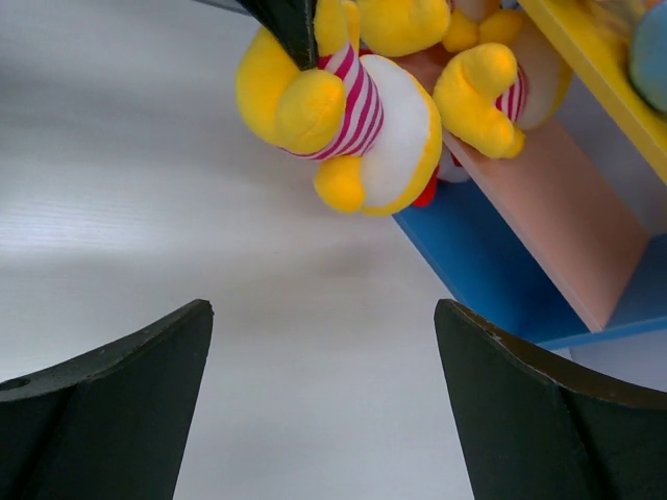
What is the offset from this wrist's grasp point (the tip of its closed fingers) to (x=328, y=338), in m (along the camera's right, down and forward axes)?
(-0.001, 0.069, 0.283)

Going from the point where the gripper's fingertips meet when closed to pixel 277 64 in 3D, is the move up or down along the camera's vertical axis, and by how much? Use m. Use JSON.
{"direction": "up", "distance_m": 0.131}

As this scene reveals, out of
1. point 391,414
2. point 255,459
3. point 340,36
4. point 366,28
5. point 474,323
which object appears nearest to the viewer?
point 474,323

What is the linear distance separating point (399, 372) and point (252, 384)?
0.544 ft

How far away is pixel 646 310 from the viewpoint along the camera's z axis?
1.267ft

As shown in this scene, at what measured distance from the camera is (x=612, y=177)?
1.879ft

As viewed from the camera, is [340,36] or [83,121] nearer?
[340,36]

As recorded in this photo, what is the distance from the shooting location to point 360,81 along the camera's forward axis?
24.0 cm

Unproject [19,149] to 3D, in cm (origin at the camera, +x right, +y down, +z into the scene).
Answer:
(-28.8, -9.5, 37.0)

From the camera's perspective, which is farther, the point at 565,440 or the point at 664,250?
the point at 664,250

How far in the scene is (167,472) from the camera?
0.354 feet

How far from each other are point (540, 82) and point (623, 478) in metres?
0.425

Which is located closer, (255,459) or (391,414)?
(255,459)

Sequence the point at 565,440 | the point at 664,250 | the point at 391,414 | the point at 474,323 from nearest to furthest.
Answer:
the point at 565,440
the point at 474,323
the point at 391,414
the point at 664,250

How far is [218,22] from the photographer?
0.529 m

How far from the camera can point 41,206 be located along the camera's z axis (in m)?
0.360

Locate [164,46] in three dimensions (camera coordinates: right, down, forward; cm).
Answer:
(-20.1, -24.6, 48.0)

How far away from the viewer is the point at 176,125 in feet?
1.469

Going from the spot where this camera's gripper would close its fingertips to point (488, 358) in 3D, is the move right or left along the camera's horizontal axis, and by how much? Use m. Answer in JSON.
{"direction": "right", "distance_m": 0.042}

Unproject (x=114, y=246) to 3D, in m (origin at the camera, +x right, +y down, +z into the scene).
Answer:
(-0.202, -0.007, 0.374)

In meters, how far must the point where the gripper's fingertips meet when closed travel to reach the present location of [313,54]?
0.154

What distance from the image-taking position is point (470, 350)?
0.114 metres

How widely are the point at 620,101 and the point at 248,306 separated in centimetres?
35.9

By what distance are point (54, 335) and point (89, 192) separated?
0.447 ft

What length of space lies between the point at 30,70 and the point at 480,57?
43.1 centimetres

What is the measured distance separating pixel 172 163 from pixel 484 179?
32.5 centimetres

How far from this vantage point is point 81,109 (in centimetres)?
40.8
